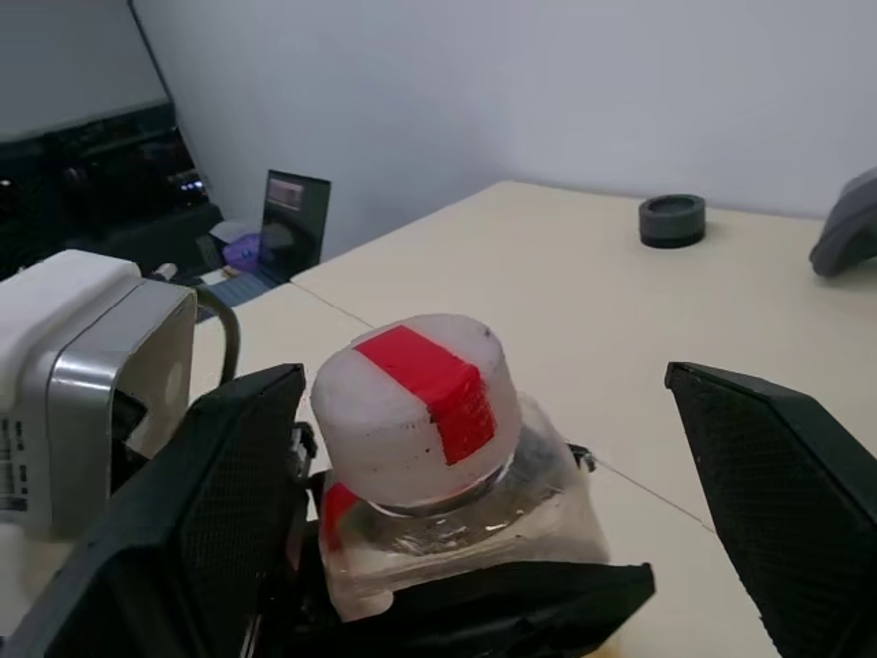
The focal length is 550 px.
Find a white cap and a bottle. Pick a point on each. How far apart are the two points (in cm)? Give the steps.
White cap: at (415, 403), depth ≈ 8.7 cm
Bottle: at (452, 480), depth ≈ 9.4 cm
Gap in the image plane ≈ 1.6 cm
Depth gap = 9.4 - 8.7 = 0.7 cm
Straight-line distance = sqrt(gap in the image plane^2 + depth gap^2) = sqrt(1.6^2 + 0.7^2) = 1.7 cm
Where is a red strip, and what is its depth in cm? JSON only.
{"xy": [448, 384], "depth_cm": 8.8}
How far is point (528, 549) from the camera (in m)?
0.10
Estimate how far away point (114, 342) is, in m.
0.10
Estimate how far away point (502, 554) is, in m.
0.10
